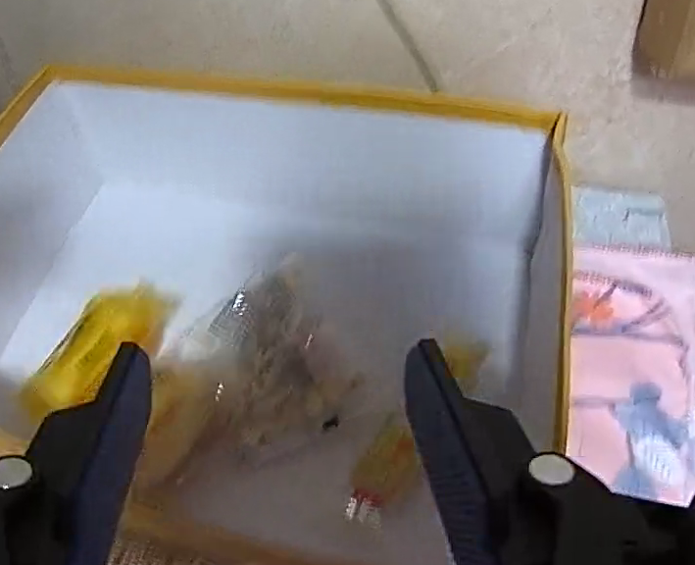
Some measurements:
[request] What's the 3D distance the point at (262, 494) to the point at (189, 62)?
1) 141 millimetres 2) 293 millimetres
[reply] 2
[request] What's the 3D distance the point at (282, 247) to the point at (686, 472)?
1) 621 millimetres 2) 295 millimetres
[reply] 2
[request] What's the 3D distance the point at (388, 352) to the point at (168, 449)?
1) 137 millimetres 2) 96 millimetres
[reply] 1
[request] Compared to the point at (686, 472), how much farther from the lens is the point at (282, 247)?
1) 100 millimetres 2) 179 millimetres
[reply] 1
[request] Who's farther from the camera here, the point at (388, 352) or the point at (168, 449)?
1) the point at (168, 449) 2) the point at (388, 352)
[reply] 2
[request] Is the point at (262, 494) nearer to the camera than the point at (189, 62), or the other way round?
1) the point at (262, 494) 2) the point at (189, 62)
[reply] 1
